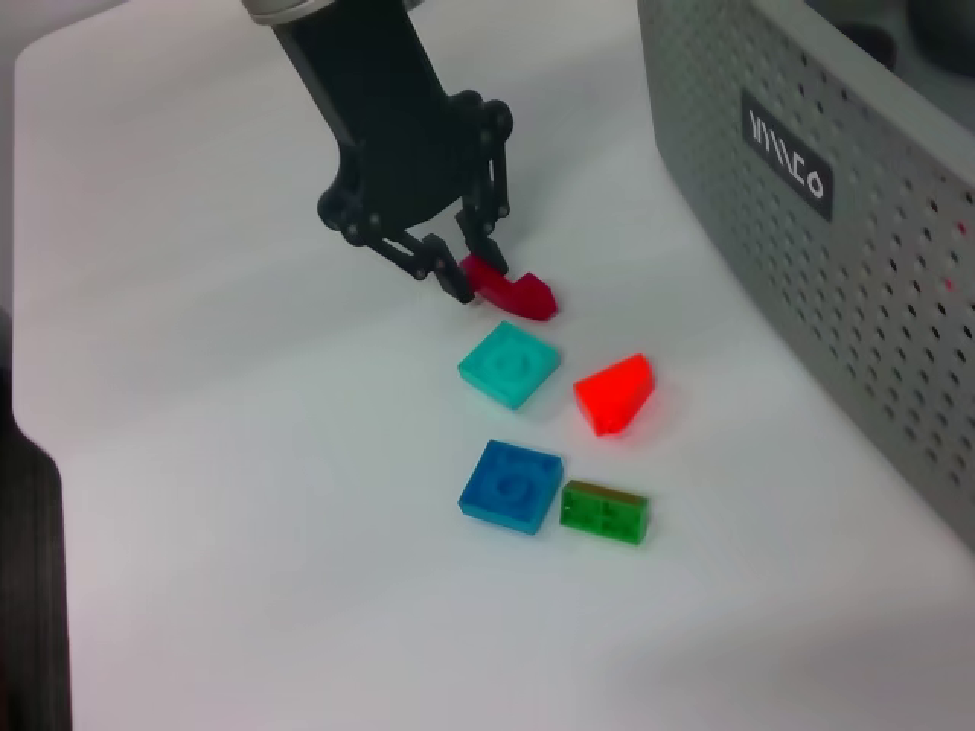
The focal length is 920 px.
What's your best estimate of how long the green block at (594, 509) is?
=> 3.3 centimetres.
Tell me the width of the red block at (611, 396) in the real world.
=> 2.2 centimetres.
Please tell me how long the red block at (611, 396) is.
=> 3.2 centimetres.
